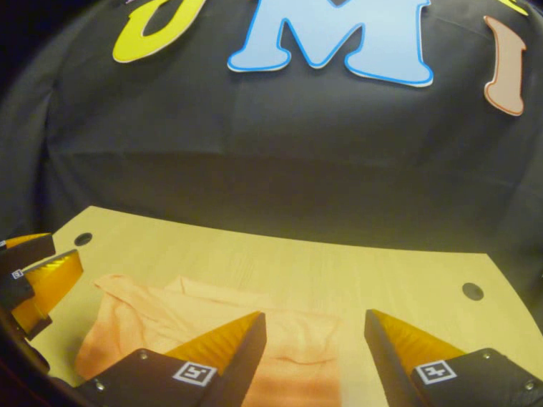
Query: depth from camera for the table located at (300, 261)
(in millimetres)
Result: 386
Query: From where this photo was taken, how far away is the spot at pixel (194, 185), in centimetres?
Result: 44.9
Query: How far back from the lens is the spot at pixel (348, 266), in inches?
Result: 14.6
